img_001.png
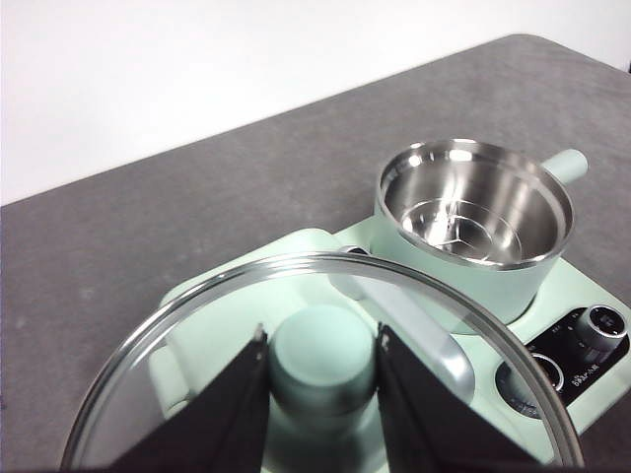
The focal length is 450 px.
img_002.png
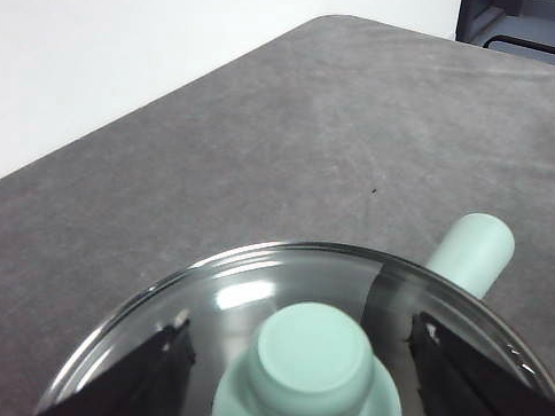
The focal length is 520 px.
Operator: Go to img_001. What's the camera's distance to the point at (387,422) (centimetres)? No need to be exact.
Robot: The depth is 11 centimetres.
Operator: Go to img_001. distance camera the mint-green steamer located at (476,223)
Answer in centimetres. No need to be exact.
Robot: Roughly 43 centimetres from the viewpoint.
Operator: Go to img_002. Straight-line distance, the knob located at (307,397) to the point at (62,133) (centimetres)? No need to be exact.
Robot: My estimate is 48 centimetres.
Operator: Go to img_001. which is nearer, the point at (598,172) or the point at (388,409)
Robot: The point at (388,409) is nearer the lens.
